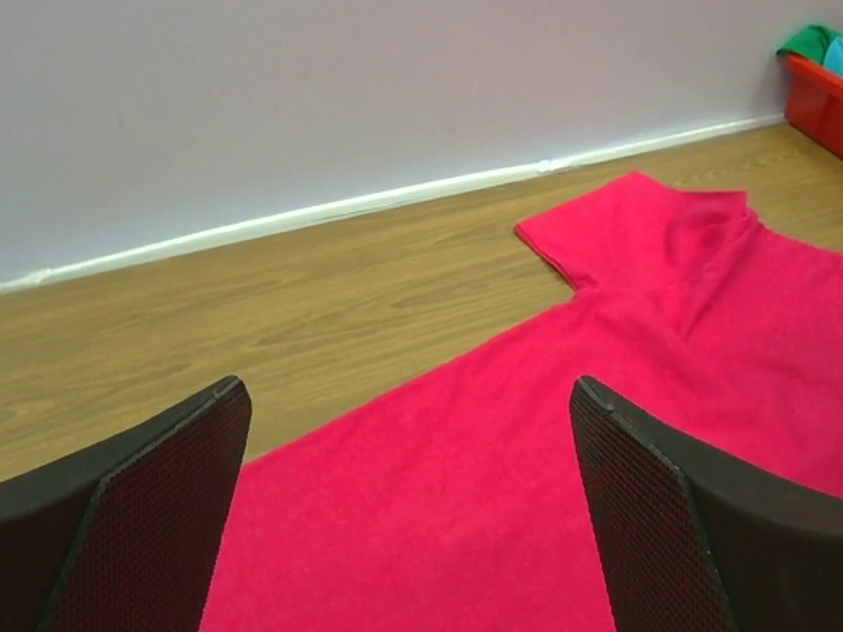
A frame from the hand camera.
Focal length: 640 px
Q1. how much further forward from the gripper tips to the cloth at (407, 551)
(A) 0.059 meters
(B) 0.121 meters
A1. A

